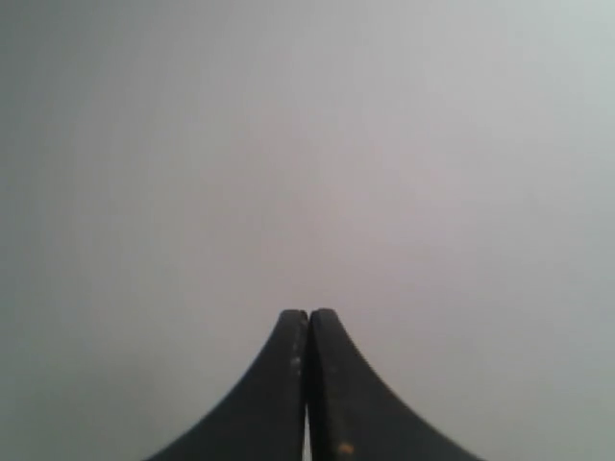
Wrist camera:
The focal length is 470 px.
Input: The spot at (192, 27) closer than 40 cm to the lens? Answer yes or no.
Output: No.
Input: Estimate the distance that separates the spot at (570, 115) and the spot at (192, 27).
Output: Somewhere around 56.4 cm.
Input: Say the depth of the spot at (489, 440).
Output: The spot at (489, 440) sits about 63.6 cm away.
